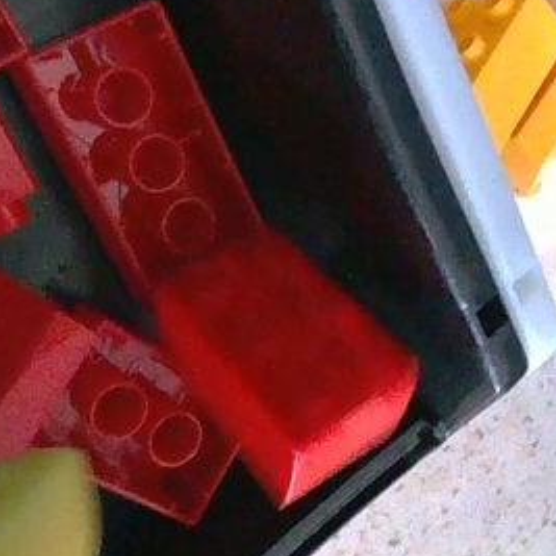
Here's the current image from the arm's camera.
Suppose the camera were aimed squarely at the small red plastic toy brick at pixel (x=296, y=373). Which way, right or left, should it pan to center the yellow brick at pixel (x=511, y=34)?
right

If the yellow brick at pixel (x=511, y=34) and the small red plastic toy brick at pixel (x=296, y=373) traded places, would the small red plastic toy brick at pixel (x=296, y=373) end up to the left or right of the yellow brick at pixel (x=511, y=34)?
right

